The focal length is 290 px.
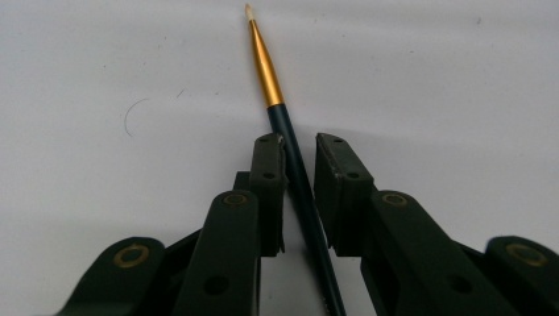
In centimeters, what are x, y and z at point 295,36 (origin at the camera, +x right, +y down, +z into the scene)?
(0.7, -5.1, 11.8)

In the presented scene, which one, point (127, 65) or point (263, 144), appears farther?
point (127, 65)

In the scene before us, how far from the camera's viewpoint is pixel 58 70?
0.115 metres

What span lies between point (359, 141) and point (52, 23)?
5.31 inches

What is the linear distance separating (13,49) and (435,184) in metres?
0.178

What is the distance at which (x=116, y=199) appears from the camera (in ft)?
0.362

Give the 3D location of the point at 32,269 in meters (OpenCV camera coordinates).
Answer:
(-0.093, 0.042, 0.107)

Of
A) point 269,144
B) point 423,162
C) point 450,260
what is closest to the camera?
point 450,260

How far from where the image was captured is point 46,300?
0.106 metres

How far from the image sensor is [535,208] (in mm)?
113

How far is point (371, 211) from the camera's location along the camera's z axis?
0.072m

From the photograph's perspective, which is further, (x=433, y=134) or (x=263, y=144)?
(x=433, y=134)

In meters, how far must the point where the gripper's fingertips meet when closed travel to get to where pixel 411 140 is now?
0.046

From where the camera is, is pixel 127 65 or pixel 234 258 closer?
pixel 234 258

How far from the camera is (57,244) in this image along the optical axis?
108mm

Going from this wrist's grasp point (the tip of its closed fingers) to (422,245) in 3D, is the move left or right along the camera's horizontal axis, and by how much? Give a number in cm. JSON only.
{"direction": "right", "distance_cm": 1.9}

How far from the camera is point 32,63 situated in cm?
11.5

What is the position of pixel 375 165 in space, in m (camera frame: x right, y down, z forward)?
(0.038, 0.003, 0.114)

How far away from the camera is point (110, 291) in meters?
0.051

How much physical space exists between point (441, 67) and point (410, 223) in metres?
0.084

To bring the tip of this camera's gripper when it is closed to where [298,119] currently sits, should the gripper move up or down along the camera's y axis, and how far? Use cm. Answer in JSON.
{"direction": "up", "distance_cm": 2.3}

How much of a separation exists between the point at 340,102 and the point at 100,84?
97 millimetres

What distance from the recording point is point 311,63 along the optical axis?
4.62 inches

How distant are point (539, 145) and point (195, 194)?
0.140 meters

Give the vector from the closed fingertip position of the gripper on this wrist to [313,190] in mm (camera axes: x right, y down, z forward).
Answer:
(2, 4, -12)

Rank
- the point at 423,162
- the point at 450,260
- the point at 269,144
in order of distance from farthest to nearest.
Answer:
the point at 423,162
the point at 269,144
the point at 450,260

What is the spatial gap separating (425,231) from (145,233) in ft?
0.317
